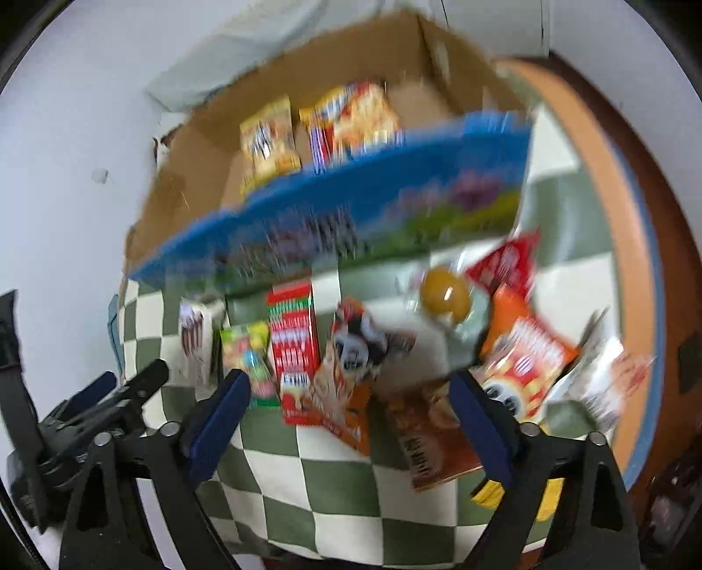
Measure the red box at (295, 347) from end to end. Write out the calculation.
Physical span: about 13.1 cm
Endpoints: (287, 283), (305, 424)
Span in pixels = sqrt((305 - 287)^2 + (424 - 283)^2) = 142 px
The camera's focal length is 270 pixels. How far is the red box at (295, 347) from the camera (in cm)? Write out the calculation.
Distance = focal length * physical span / span in pixels = 270 * 13.1 / 142 = 24.9 cm
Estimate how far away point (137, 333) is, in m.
0.349
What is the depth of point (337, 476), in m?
0.212
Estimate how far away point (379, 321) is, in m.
0.206
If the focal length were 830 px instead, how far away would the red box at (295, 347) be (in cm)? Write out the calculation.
Distance = focal length * physical span / span in pixels = 830 * 13.1 / 142 = 76.6 cm
